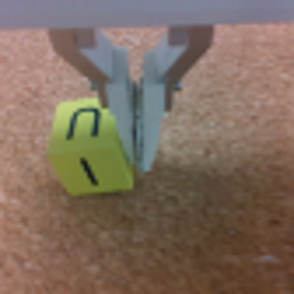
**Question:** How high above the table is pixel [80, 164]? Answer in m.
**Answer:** Around 0.029 m

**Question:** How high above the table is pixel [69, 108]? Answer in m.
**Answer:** Around 0.041 m

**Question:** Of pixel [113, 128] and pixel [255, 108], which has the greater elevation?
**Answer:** Pixel [113, 128]

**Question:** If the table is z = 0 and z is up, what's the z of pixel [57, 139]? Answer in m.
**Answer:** Around 0.039 m

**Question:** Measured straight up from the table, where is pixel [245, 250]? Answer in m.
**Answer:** Around 0.000 m

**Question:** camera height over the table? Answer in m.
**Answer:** Around 0.162 m

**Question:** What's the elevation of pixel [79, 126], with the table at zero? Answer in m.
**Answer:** Around 0.040 m

